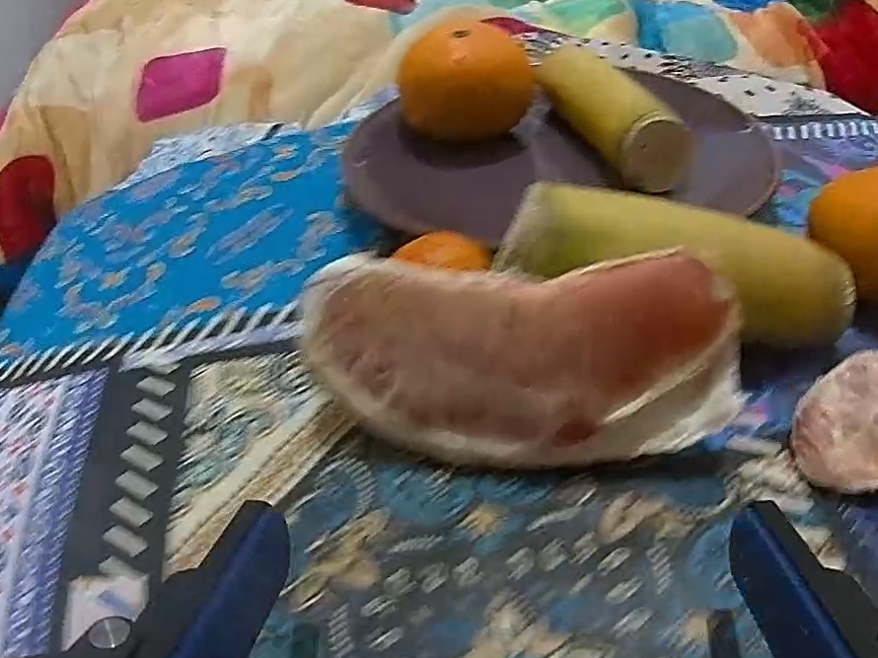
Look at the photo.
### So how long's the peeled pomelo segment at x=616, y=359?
About 0.110 metres

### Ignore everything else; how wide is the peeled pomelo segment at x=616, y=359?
About 0.048 metres

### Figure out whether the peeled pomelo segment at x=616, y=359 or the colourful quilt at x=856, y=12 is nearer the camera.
The peeled pomelo segment

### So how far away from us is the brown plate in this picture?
About 0.255 metres

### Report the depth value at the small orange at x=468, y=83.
About 0.253 metres

